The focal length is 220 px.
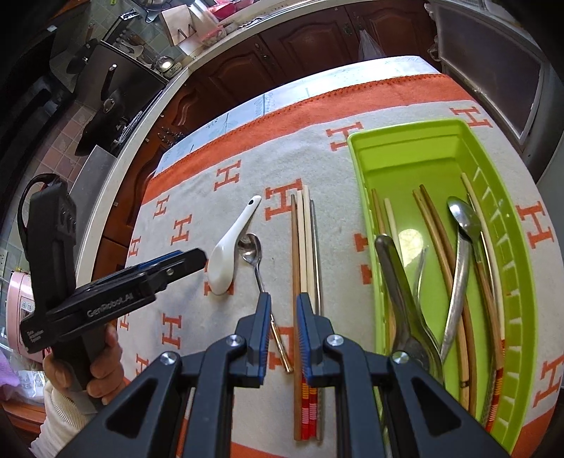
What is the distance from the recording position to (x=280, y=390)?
15.8 cm

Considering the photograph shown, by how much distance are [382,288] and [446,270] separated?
0.207 ft

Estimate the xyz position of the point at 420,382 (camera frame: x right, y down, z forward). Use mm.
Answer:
(48, 48, 52)

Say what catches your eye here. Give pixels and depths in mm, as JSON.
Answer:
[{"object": "large spoon", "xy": [461, 229], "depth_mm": 127}, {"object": "green tray", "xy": [359, 169], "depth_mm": 149}, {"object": "loose chopsticks", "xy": [302, 247], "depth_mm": 197}]

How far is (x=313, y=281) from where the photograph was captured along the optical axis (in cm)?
18.1

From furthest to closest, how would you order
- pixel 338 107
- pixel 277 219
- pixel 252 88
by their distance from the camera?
1. pixel 252 88
2. pixel 338 107
3. pixel 277 219

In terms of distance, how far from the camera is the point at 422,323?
0.118m

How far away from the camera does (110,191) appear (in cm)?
40.7

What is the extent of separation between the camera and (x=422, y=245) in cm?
14.8

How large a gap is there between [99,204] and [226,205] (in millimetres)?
389

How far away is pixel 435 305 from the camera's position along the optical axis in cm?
12.7

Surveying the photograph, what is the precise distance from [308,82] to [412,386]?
43.6cm

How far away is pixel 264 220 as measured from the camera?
23.4cm

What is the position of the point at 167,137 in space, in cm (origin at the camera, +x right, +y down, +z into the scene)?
(-39.7, -36.3, 60.3)

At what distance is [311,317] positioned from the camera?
9.7 cm

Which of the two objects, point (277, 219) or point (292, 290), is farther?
point (277, 219)

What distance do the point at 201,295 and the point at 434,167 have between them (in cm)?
28.9

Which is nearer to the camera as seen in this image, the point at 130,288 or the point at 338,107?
the point at 130,288
